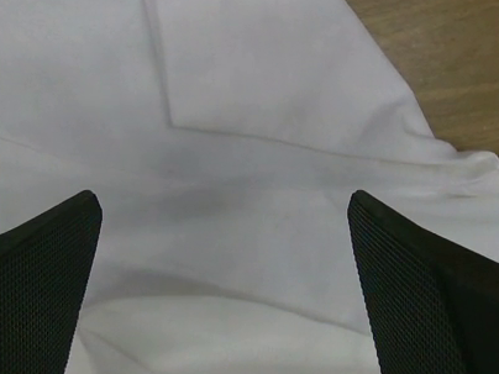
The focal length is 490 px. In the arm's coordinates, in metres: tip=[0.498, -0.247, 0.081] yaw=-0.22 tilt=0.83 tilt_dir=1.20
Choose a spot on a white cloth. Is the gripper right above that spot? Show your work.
White cloth: at (143, 45)
Going straight down, the gripper lands at: (205, 177)
Offset right in the picture: about -0.024 m
Offset up in the picture: about 0.054 m
Picture right, in the arm's axes = (cos(yaw), sin(yaw)) = (cos(-0.22), sin(-0.22)) = (0.976, -0.218)
Picture up, in the arm's axes = (-sin(yaw), cos(yaw)) = (0.218, 0.976)
Move = offset right * picture right + offset up * picture up = -0.024 * (0.976, -0.218) + 0.054 * (0.218, 0.976) = (-0.012, 0.058) m
Target = tip + move = (0.498, -0.247) + (-0.012, 0.058) = (0.486, -0.189) m
Length of the move = sqrt((-0.012)^2 + 0.058^2) = 0.059 m
Lined up (within 0.02 m)? 0.059 >= 0.02, so no
